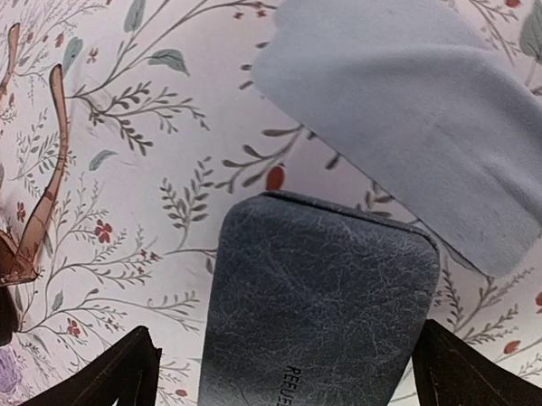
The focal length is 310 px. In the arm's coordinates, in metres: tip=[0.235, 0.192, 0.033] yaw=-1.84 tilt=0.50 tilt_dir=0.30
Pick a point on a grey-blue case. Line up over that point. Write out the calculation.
Grey-blue case: pixel (322, 290)
Where the gripper would land: (285, 345)
Offset right in the image ≈ 0.013 m
Offset up in the image ≈ 0.022 m
Image right, in the arm's axes = (cos(yaw), sin(yaw)) = (cos(-1.84), sin(-1.84)) = (-0.266, -0.964)
Image up, in the arm's axes = (-sin(yaw), cos(yaw)) = (0.964, -0.266)
Move = offset right · image right + offset up · image up = 0.013 · (-0.266, -0.964) + 0.022 · (0.964, -0.266) = (0.018, -0.018) m
Target = tip + move = (0.235, 0.192) + (0.018, -0.018) = (0.253, 0.174) m
Length of the move = √(0.018² + (-0.018)²) = 0.025 m
Lined up already (within 0.02 m)? 0.025 ≥ 0.02, so no
